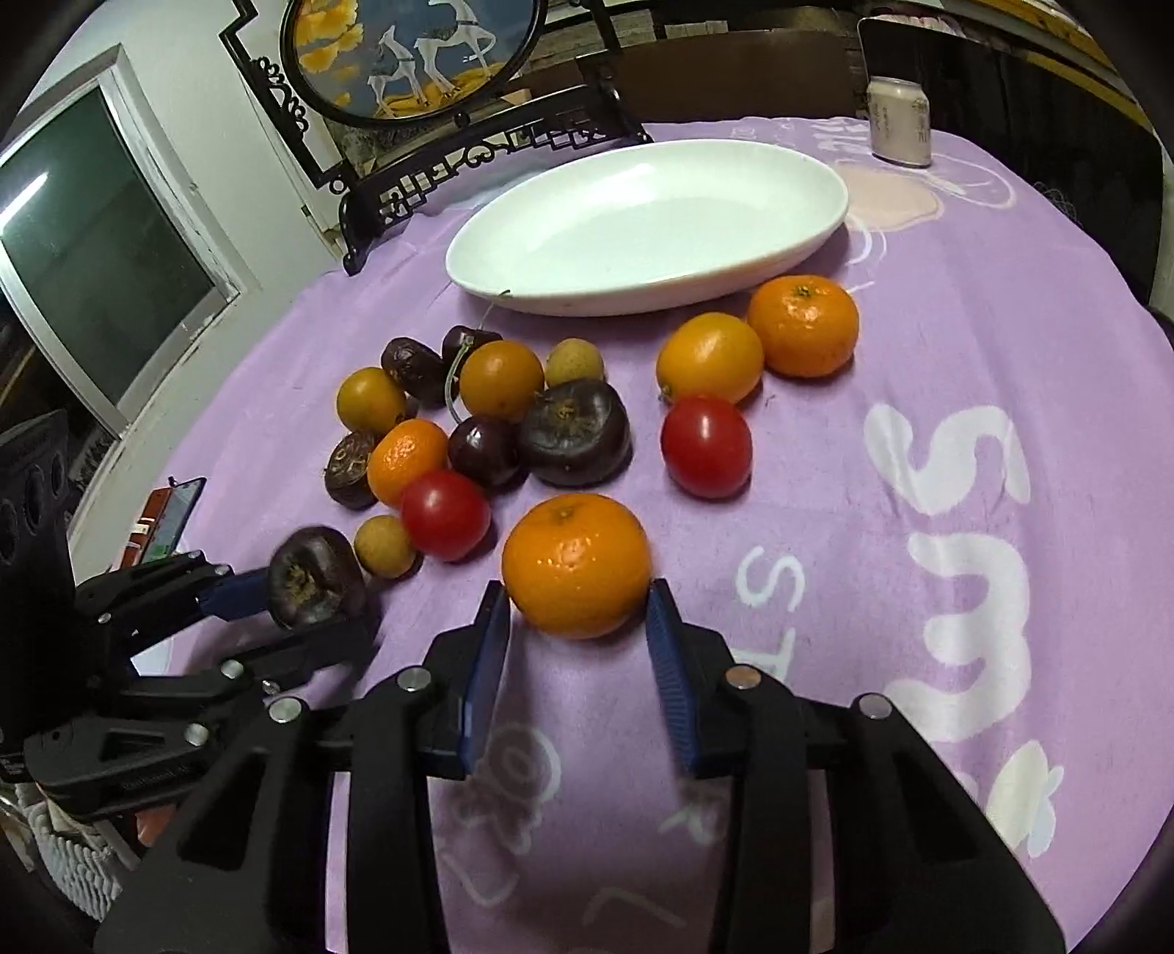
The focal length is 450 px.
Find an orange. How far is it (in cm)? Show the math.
Pixel: (577, 561)
Edges: (519, 609), (637, 520)
Apparent size = √((637 − 519)² + (609 − 520)²) = 148 px
Actual size ≈ 3.9 cm
Depth = focal length × actual size ÷ apparent size = 450 × 3.9 ÷ 148 = 11.9 cm
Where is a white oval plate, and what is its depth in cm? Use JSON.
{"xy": [650, 227], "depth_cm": 26.6}
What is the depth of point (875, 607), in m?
0.104
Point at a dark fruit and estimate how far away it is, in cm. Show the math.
Pixel: (572, 435)
Edges: (520, 445), (628, 423)
Apparent size = √((628 − 520)² + (445 − 423)²) = 110 px
Actual size ≈ 3.9 cm
Depth = focal length × actual size ÷ apparent size = 450 × 3.9 ÷ 110 = 16.0 cm
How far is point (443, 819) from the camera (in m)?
0.103
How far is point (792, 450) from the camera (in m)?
0.143
